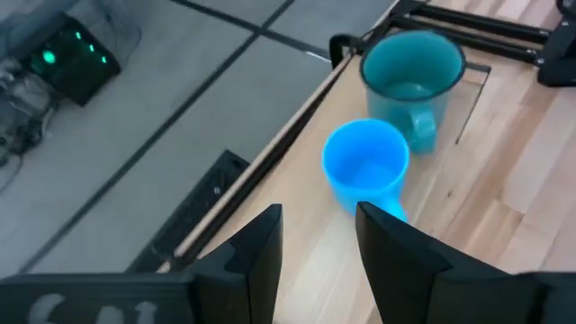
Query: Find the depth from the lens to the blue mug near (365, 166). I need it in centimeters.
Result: The blue mug near (365, 166) sits about 39cm away.
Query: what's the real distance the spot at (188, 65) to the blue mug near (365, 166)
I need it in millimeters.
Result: About 2156mm apart.
